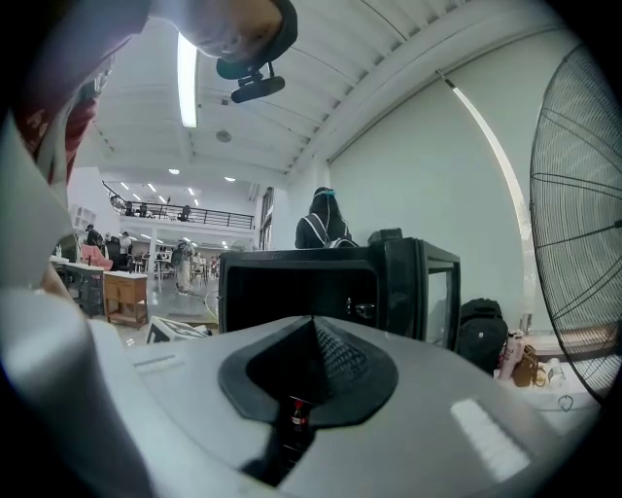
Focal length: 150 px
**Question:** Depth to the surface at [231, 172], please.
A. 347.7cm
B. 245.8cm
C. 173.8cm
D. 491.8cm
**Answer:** B

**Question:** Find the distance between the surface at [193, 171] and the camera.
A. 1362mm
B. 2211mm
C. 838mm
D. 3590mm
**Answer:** B

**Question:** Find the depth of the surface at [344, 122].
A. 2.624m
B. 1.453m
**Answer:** B

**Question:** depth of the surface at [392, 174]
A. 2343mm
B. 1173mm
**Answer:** B

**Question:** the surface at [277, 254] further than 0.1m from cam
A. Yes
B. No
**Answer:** A

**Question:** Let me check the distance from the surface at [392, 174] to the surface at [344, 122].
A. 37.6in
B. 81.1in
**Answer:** A

